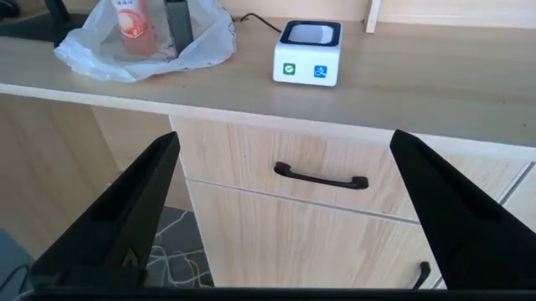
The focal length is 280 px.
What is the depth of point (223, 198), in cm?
49.4
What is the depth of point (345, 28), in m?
0.62
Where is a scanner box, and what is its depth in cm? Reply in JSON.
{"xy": [309, 54], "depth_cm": 38.9}
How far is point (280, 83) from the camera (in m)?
0.42
